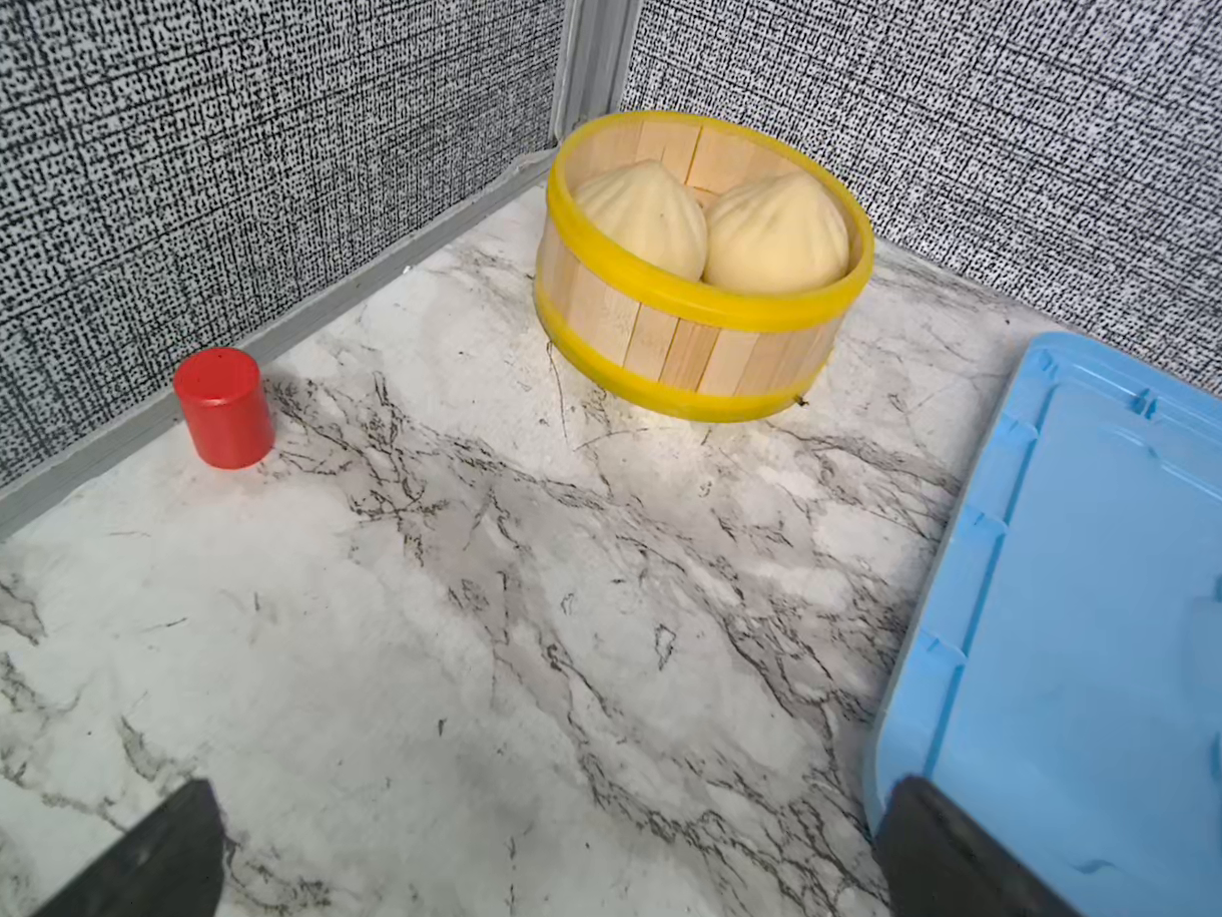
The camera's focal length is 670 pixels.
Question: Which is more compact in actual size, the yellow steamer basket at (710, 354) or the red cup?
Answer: the red cup

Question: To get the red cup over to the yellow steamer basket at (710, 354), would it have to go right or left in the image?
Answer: right

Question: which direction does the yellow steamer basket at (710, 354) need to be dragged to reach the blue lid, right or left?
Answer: right

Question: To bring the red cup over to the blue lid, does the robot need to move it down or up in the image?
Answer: down

